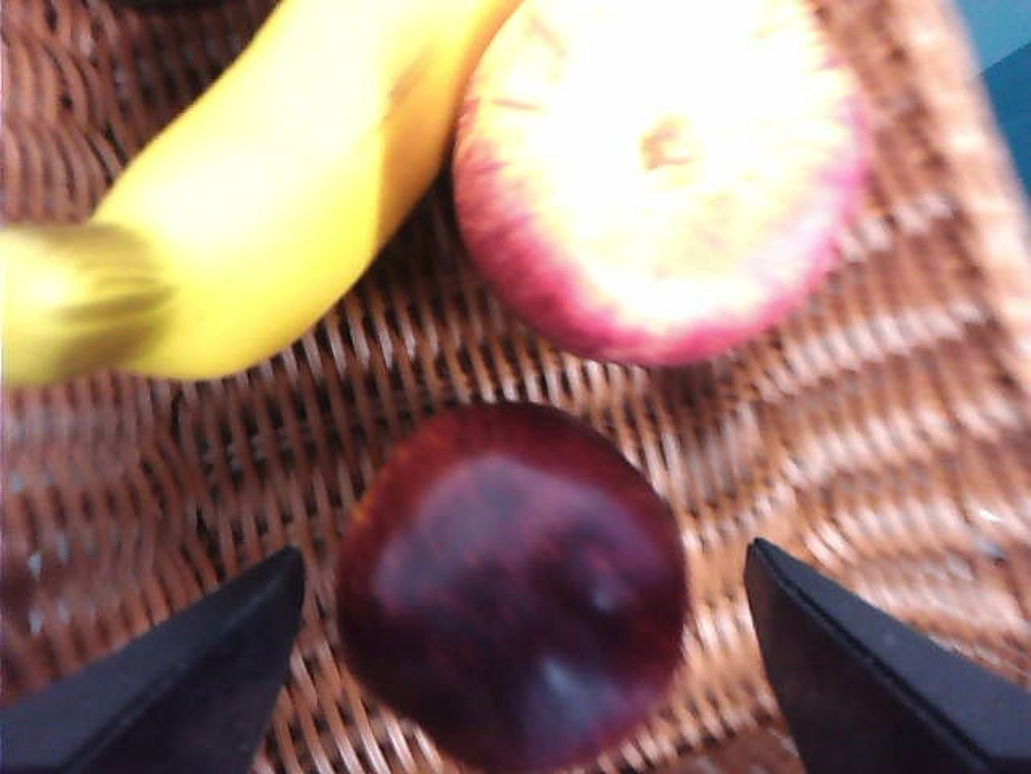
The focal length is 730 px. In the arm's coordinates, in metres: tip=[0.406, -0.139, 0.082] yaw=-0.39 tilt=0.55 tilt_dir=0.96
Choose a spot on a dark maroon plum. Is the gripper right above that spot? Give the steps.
Dark maroon plum: pixel (513, 592)
Going straight down, the gripper lands at: (533, 564)
Error right in the image ≈ -0.005 m
Error up in the image ≈ -0.003 m
Image right, in the arm's axes = (cos(yaw), sin(yaw)) = (cos(-0.39), sin(-0.39)) = (0.925, -0.380)
Image up, in the arm's axes = (-sin(yaw), cos(yaw)) = (0.380, 0.925)
Move = error right × image right + error up × image up = -0.005 × (0.925, -0.380) + (-0.003) × (0.380, 0.925) = (-0.006, -0.001) m
New position = tip + move = (0.406, -0.139) + (-0.006, -0.001) = (0.400, -0.140) m
Distance to move = √((-0.006)² + (-0.001)²) = 0.006 m
Lined up (within 0.02 m)? 0.006 < 0.02, so yes
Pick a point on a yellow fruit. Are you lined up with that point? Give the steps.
Yellow fruit: pixel (260, 205)
Going straight down, the gripper lands at: (533, 564)
Error right in the image ≈ -0.043 m
Error up in the image ≈ 0.053 m
Image right, in the arm's axes = (cos(yaw), sin(yaw)) = (cos(-0.39), sin(-0.39)) = (0.925, -0.380)
Image up, in the arm's axes = (-sin(yaw), cos(yaw)) = (0.380, 0.925)
Move = error right × image right + error up × image up = -0.043 × (0.925, -0.380) + 0.053 × (0.380, 0.925) = (-0.020, 0.065) m
New position = tip + move = (0.406, -0.139) + (-0.020, 0.065) = (0.386, -0.074) m
Distance to move = √((-0.020)² + 0.065²) = 0.068 m
Lined up (within 0.02 m)? 0.068 ≥ 0.02, so no
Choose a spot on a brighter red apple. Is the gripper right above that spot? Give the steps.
Brighter red apple: pixel (661, 153)
Going straight down, the gripper lands at: (533, 564)
Error right in the image ≈ 0.016 m
Error up in the image ≈ 0.063 m
Image right, in the arm's axes = (cos(yaw), sin(yaw)) = (cos(-0.39), sin(-0.39)) = (0.925, -0.380)
Image up, in the arm's axes = (-sin(yaw), cos(yaw)) = (0.380, 0.925)
Move = error right × image right + error up × image up = 0.016 × (0.925, -0.380) + 0.063 × (0.380, 0.925) = (0.039, 0.052) m
New position = tip + move = (0.406, -0.139) + (0.039, 0.052) = (0.445, -0.087) m
Distance to move = √(0.039² + 0.052²) = 0.065 m
Lined up (within 0.02 m)? 0.065 ≥ 0.02, so no
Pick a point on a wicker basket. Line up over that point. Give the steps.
Wicker basket: pixel (861, 439)
Going straight down, the gripper lands at: (533, 564)
Error right in the image ≈ 0.075 m
Error up in the image ≈ 0.024 m
Image right, in the arm's axes = (cos(yaw), sin(yaw)) = (cos(-0.39), sin(-0.39)) = (0.925, -0.380)
Image up, in the arm's axes = (-sin(yaw), cos(yaw)) = (0.380, 0.925)
Move = error right × image right + error up × image up = 0.075 × (0.925, -0.380) + 0.024 × (0.380, 0.925) = (0.078, -0.006) m
New position = tip + move = (0.406, -0.139) + (0.078, -0.006) = (0.484, -0.145) m
Distance to move = √(0.078² + (-0.006)²) = 0.078 m
Already lined up (within 0.02 m)? 0.078 ≥ 0.02, so no
